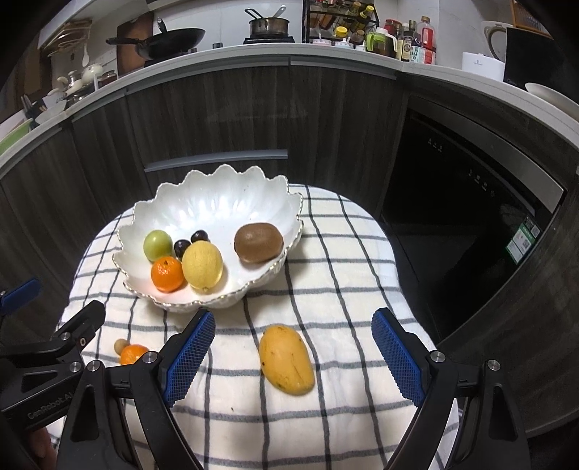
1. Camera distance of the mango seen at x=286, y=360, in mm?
It's 193 mm away.
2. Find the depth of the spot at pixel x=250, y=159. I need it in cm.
74.8 cm or so.
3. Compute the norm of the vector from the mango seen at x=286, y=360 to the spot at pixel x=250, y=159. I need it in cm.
Looks like 71.4 cm.
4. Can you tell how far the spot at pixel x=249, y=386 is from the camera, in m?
It's about 0.200 m away.
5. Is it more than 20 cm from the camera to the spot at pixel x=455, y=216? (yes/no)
Yes.
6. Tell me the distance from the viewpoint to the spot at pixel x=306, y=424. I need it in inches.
About 6.8 in.
